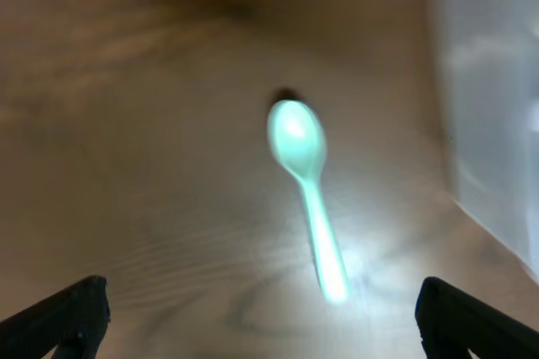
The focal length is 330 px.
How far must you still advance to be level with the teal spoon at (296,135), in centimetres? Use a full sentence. Only counting the approach direction, the teal spoon at (296,135) is forward of the fingertip plane by 14.4 centimetres.
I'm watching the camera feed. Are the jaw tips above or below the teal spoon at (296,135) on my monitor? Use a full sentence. In the frame, the jaw tips are below the teal spoon at (296,135).
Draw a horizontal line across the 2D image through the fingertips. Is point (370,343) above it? No.
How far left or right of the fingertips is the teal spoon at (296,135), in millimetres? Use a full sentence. The lateral shift required before the jaws line up with the teal spoon at (296,135) is 28 millimetres right.
